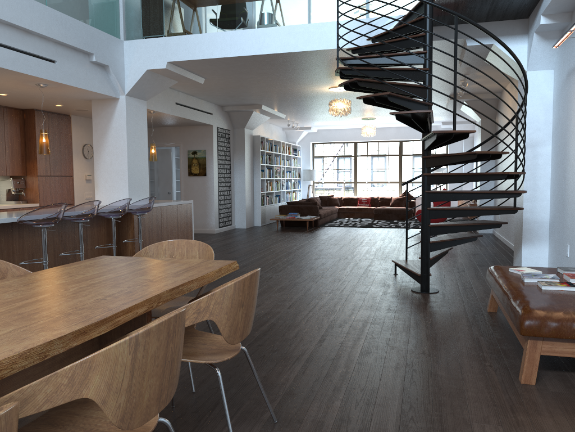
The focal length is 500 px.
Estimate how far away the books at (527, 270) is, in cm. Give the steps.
Opposite edges: (509, 271), (540, 270)
Real span ≈ 25.8 cm
Span in the image = √((540 - 509)² + (271 - 270)²) = 31 px
Distance = focal length · real span / span in the image = 500 · 25.8 / 31 = 416.1 cm
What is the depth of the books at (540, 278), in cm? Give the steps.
Opposite edges: (521, 278), (558, 277)
Real span ≈ 28.9 cm
Span in the image = √((558 - 521)² + (278 - 277)²) = 37 px
Distance = focal length · real span / span in the image = 500 · 28.9 / 37 = 390.5 cm
